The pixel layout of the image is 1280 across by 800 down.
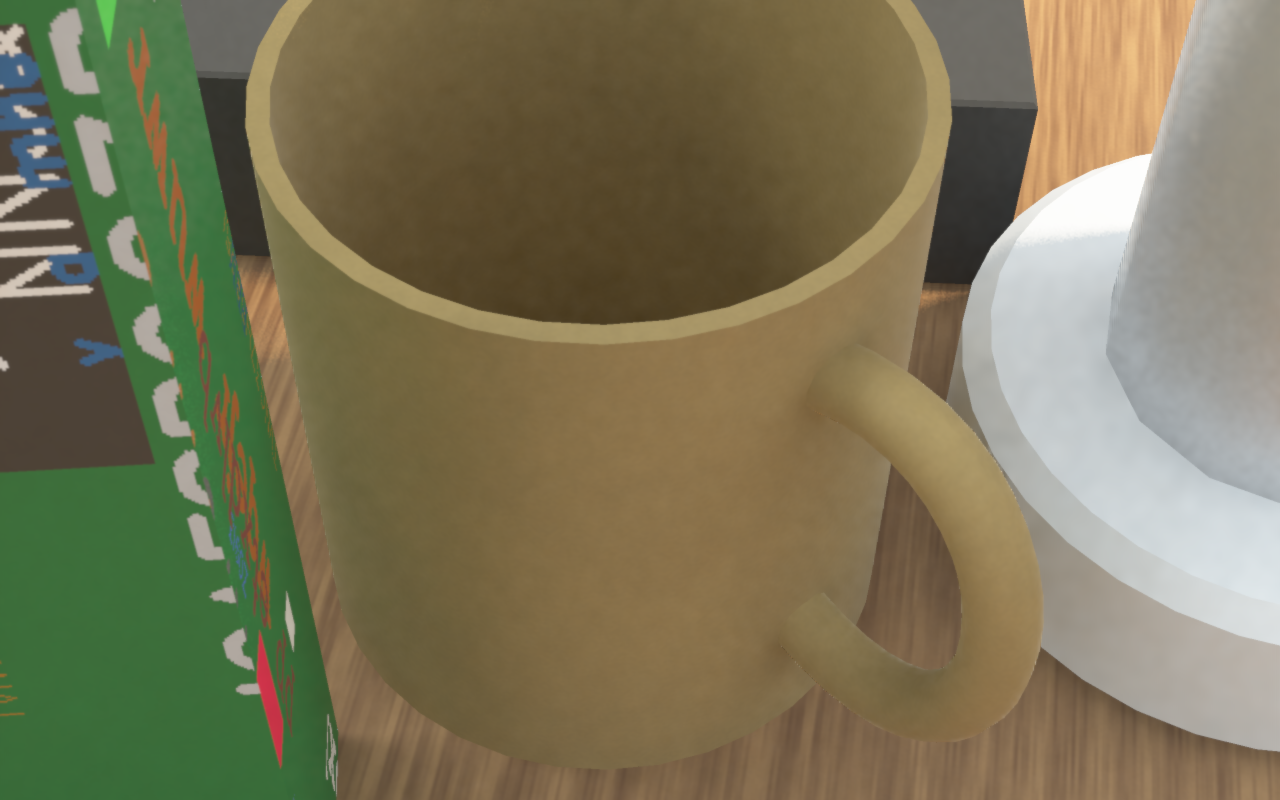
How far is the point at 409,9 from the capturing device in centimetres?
27.6

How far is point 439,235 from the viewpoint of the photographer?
0.312 m

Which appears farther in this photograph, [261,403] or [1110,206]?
[1110,206]

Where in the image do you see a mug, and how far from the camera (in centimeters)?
(637, 456), 23.3 centimeters

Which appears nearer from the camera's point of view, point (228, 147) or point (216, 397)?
point (216, 397)

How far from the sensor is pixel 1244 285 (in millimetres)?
258

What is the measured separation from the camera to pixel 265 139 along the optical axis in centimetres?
23.8

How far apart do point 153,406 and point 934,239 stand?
19.9 cm

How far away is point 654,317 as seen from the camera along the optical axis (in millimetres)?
340

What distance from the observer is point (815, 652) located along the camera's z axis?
0.273 meters

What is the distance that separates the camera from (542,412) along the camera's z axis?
0.742ft

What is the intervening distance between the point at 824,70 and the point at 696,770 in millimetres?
106

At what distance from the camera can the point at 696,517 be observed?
0.245m

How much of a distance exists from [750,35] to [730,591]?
8.4 centimetres

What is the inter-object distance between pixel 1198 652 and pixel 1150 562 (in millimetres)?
15

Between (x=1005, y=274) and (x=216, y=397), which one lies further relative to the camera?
(x=1005, y=274)

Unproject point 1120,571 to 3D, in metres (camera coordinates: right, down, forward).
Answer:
(0.069, 0.025, 0.276)

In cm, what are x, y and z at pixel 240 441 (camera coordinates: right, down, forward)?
(-4.4, 0.5, 21.0)
